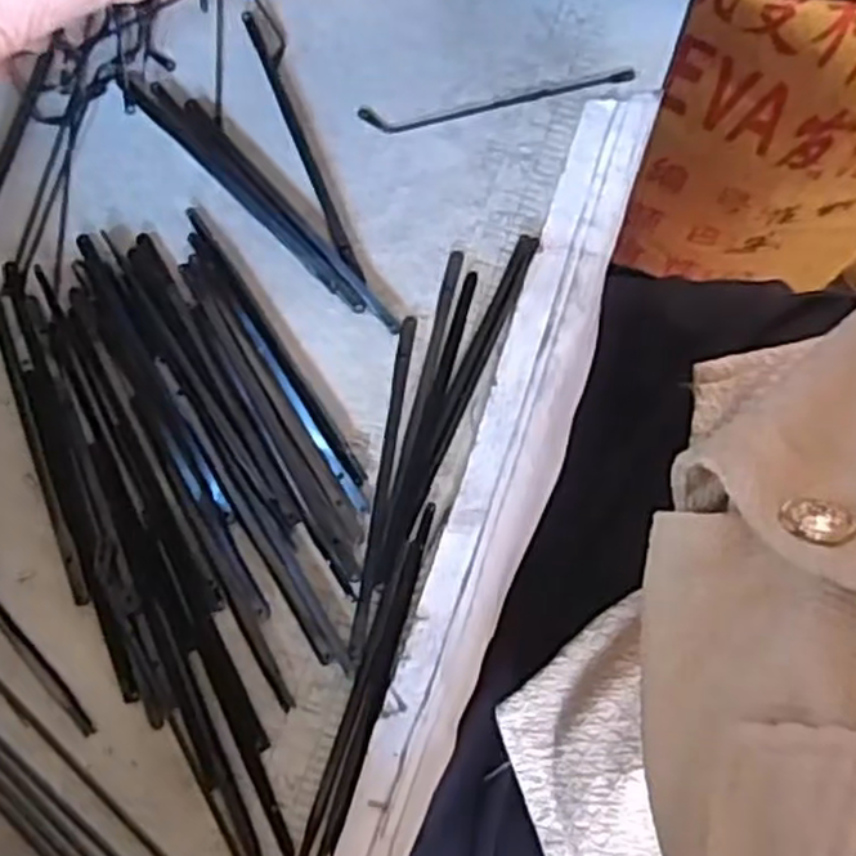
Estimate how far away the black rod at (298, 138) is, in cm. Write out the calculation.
Edges: (253, 6), (364, 279)
Actual size: about 9.2 cm
Apparent size = sqrt((364 - 253)^2 + (279 - 6)^2) = 295 px
Focal length: about 920 px
Depth = focal length * actual size / apparent size = 920 * 9.2 / 295 = 28.7 cm
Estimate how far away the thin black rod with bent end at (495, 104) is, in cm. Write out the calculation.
Edges: (362, 121), (632, 81)
Actual size: about 8.6 cm
Apparent size = sqrt((632 - 362)^2 + (121 - 81)^2) = 273 px
Depth = focal length * actual size / apparent size = 920 * 8.6 / 273 = 29.0 cm
